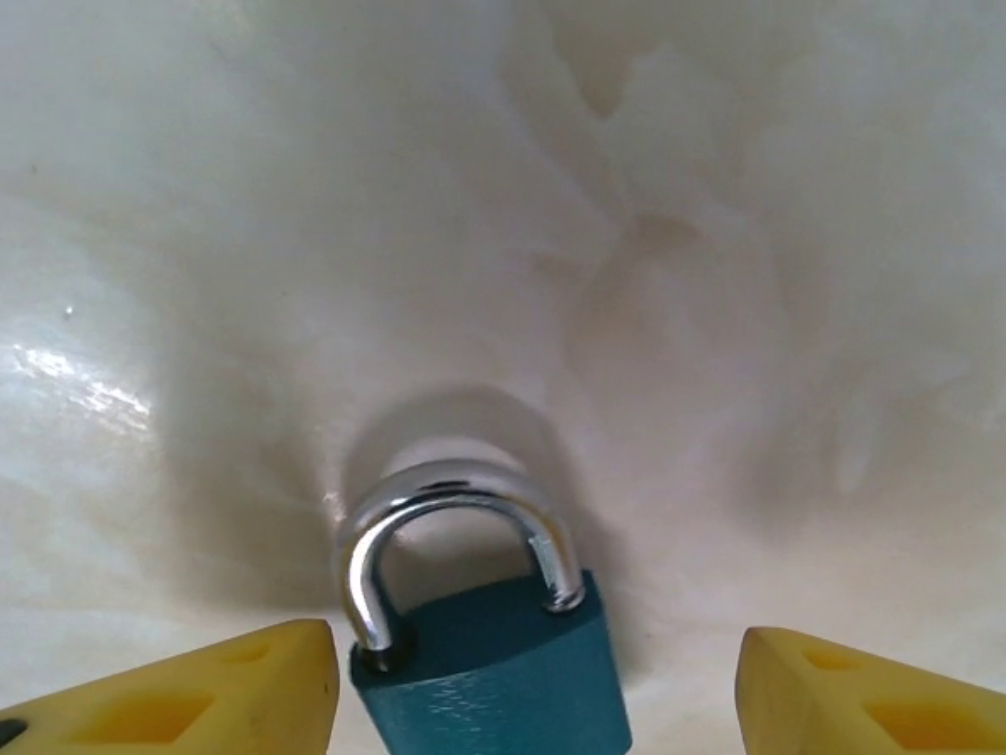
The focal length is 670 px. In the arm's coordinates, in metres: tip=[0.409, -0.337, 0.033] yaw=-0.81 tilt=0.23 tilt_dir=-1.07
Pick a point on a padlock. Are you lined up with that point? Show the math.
Padlock: at (493, 698)
Where the gripper would land: (538, 657)
Gap right in the image ≈ -0.007 m
Gap up in the image ≈ -0.003 m
Image right, in the arm's axes = (cos(yaw), sin(yaw)) = (cos(-0.81), sin(-0.81)) = (0.689, -0.724)
Image up, in the arm's axes = (-sin(yaw), cos(yaw)) = (0.724, 0.689)
Move = gap right × image right + gap up × image up = -0.007 × (0.689, -0.724) + (-0.003) × (0.724, 0.689) = (-0.007, 0.003) m
New position = tip + move = (0.409, -0.337) + (-0.007, 0.003) = (0.402, -0.334) m
Distance to move = √((-0.007)² + 0.003²) = 0.008 m
Lined up (within 0.02 m)? 0.008 < 0.02, so yes
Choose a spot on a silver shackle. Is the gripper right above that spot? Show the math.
Silver shackle: at (446, 519)
Where the gripper would land: (538, 657)
Gap right in the image ≈ -0.011 m
Gap up in the image ≈ 0.016 m
Image right, in the arm's axes = (cos(yaw), sin(yaw)) = (cos(-0.81), sin(-0.81)) = (0.689, -0.724)
Image up, in the arm's axes = (-sin(yaw), cos(yaw)) = (0.724, 0.689)
Move = gap right × image right + gap up × image up = -0.011 × (0.689, -0.724) + 0.016 × (0.724, 0.689) = (0.004, 0.019) m
New position = tip + move = (0.409, -0.337) + (0.004, 0.019) = (0.413, -0.318) m
Distance to move = √(0.004² + 0.019²) = 0.019 m
Lined up (within 0.02 m)? 0.019 < 0.02, so yes
